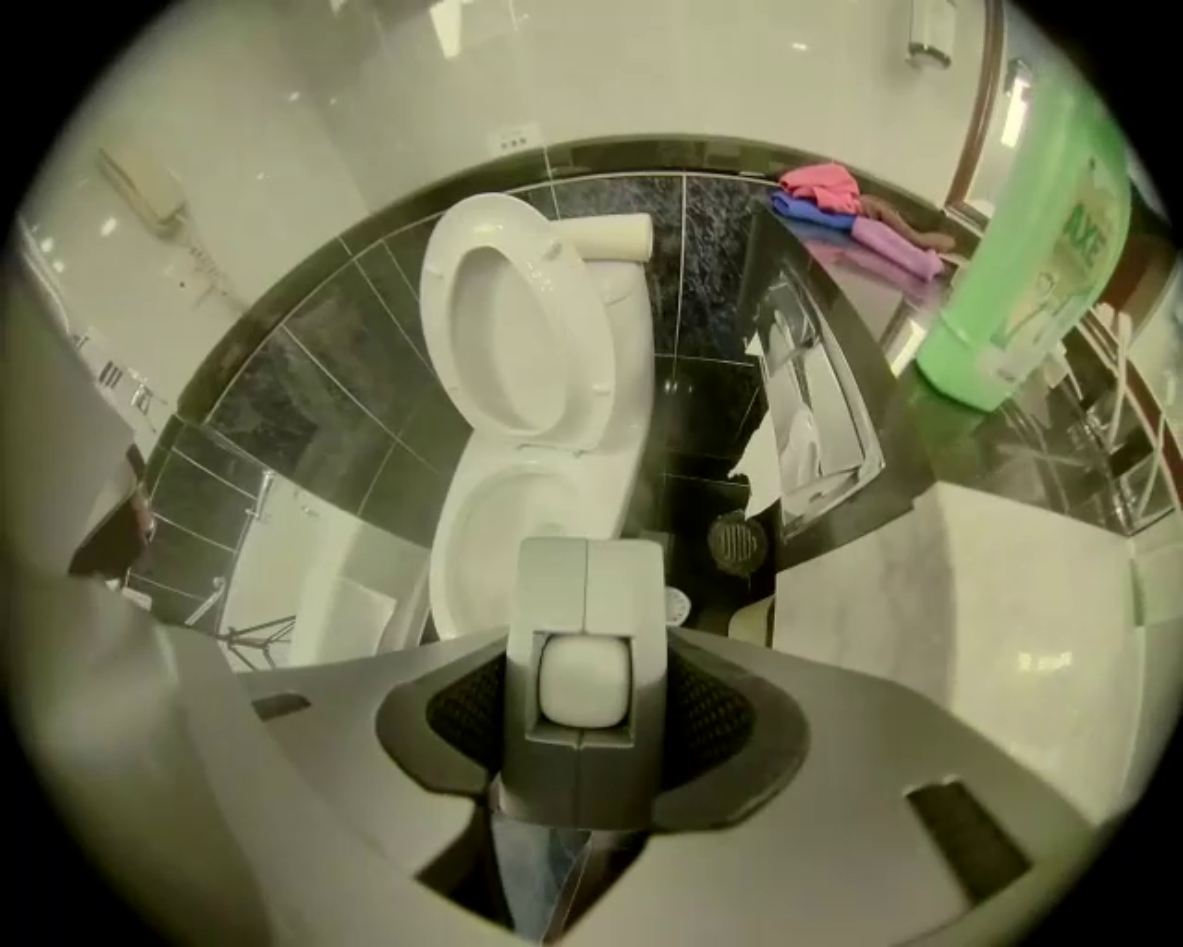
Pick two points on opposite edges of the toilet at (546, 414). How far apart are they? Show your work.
Physical span ≈ 40.3 cm
Edge pixels: (464, 417), (649, 411)
Span in pixels = √((649 - 464)² + (417 - 411)²) = 185 px
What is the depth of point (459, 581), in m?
0.540
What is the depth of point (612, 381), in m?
0.425
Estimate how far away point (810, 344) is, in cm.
22.3
